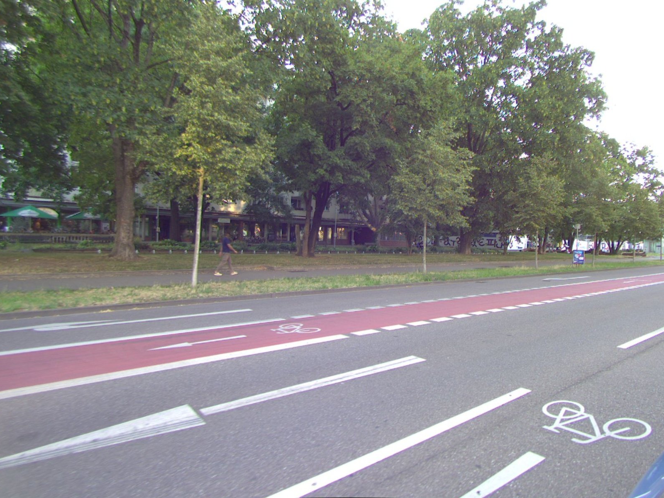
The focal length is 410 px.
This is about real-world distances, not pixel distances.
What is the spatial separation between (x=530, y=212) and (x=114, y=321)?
76.2ft

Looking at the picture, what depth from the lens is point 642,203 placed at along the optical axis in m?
35.3

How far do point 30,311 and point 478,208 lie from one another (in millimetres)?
25492

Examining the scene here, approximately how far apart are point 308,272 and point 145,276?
6.19m

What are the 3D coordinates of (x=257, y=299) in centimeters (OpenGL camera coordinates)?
(-197, -129, -1112)

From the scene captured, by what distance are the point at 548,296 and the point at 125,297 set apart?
1152cm

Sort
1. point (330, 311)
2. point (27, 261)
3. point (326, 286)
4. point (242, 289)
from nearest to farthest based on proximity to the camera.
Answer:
point (330, 311)
point (242, 289)
point (326, 286)
point (27, 261)

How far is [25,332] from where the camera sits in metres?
6.98

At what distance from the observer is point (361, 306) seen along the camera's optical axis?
9.86 metres

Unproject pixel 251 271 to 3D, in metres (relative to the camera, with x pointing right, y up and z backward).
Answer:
(-3.29, -0.89, -17.12)

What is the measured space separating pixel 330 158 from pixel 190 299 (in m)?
8.42

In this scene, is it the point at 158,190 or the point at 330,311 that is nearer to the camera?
the point at 330,311

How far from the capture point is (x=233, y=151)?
1069 cm

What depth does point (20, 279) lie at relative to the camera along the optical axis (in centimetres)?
1278

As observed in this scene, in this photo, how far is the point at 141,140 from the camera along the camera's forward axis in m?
10.7

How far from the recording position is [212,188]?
11276 millimetres

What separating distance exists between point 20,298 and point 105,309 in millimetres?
2042

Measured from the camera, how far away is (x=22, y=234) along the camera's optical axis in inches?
1354

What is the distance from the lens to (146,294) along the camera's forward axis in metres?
10.8

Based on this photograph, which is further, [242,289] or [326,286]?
[326,286]

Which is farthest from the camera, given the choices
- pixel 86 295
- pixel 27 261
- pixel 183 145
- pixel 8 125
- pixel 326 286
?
pixel 8 125

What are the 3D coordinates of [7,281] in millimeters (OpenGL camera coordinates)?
(-9373, -895, -12343)

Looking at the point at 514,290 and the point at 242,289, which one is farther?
the point at 514,290
